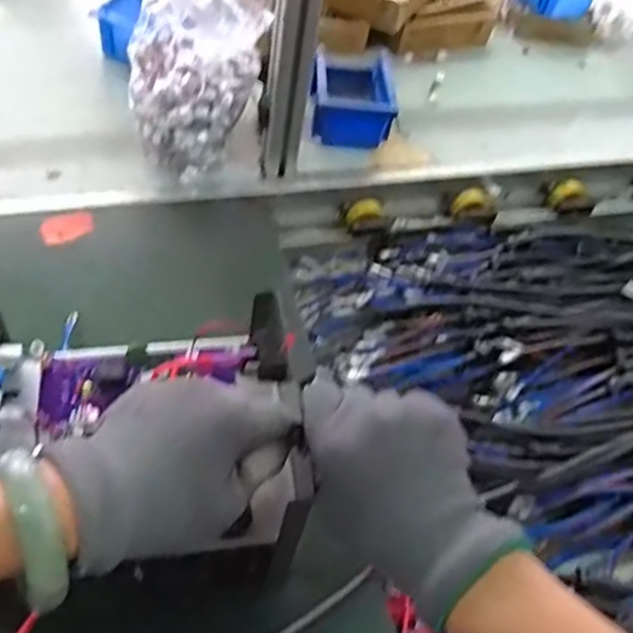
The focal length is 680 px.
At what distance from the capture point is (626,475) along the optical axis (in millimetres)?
697

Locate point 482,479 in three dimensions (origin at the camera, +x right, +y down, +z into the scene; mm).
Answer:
(157, 152, 681)

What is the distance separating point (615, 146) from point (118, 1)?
28.88 inches

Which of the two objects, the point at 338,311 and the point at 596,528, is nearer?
the point at 596,528

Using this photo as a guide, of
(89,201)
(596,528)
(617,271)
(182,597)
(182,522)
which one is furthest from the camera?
(617,271)

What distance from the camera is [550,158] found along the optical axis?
92.4 centimetres

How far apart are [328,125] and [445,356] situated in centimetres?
32.9

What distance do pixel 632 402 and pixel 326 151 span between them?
449mm

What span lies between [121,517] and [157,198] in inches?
21.35

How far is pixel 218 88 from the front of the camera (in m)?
0.754

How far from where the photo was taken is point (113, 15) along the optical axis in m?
0.903

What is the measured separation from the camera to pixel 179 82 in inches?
29.52

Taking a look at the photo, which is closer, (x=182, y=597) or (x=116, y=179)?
(x=182, y=597)

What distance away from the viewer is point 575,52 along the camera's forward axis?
44.32 inches

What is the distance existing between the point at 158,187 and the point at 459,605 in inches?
23.60

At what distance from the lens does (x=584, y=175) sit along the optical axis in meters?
0.979

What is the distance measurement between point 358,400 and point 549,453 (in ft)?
1.244

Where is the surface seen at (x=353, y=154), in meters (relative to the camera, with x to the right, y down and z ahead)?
(0.048, -0.211, 0.865)

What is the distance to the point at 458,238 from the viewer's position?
87.7cm

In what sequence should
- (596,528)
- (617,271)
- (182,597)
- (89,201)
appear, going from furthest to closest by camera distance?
(617,271) → (89,201) → (596,528) → (182,597)

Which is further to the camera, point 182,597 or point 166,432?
point 182,597

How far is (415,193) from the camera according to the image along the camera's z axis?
0.910m

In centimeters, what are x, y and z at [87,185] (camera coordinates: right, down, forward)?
(-27.8, -16.0, 78.9)
